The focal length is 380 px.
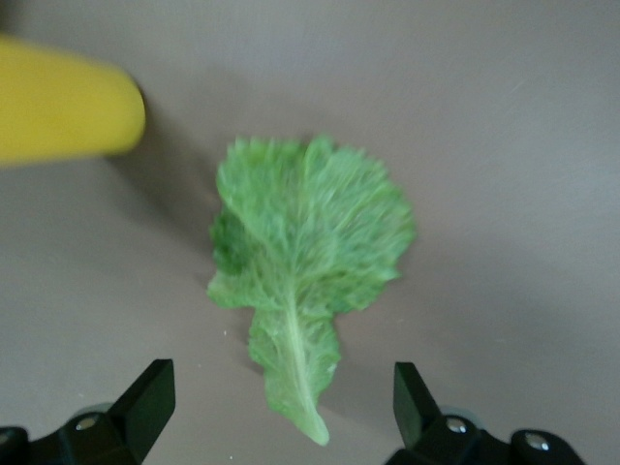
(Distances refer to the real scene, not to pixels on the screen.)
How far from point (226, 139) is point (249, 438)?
210 millimetres

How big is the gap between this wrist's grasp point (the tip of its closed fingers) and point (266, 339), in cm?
5.9

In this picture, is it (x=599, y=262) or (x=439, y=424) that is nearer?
(x=439, y=424)

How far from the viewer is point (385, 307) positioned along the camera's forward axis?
0.23 metres

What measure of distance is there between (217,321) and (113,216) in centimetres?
9.3

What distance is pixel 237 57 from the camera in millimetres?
201

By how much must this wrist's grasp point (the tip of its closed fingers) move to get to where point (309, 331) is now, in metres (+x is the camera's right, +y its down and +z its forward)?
(0.009, -0.002, 0.058)

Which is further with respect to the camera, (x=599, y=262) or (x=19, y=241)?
(x=19, y=241)

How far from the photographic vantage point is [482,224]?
0.21 metres

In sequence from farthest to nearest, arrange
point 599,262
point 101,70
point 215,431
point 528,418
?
point 215,431
point 528,418
point 599,262
point 101,70

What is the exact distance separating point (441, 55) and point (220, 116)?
0.12 metres

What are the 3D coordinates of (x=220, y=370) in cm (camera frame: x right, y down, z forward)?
(-6.3, 9.4, 25.6)

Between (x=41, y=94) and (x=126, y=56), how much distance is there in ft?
0.26

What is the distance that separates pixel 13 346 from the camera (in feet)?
0.88

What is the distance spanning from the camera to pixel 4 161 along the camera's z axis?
143mm

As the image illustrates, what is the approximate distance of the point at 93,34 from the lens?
0.20 m

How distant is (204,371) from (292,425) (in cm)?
7.2

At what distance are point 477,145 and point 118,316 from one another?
0.25m

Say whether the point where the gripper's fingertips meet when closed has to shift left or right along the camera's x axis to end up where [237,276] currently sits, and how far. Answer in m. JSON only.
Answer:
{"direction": "left", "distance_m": 0.034}

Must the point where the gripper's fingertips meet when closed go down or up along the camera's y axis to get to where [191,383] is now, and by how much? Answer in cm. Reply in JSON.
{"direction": "down", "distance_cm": 4.5}

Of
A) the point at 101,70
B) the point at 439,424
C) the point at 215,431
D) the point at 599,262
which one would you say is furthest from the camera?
the point at 215,431

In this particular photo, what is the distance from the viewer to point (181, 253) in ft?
0.77

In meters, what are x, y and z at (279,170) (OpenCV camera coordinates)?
(-0.018, -0.035, 0.203)

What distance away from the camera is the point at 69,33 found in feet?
0.68

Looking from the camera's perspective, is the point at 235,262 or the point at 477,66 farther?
the point at 235,262

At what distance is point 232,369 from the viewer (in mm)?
255

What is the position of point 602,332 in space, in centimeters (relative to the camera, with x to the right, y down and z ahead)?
(17.3, 5.9, 22.3)
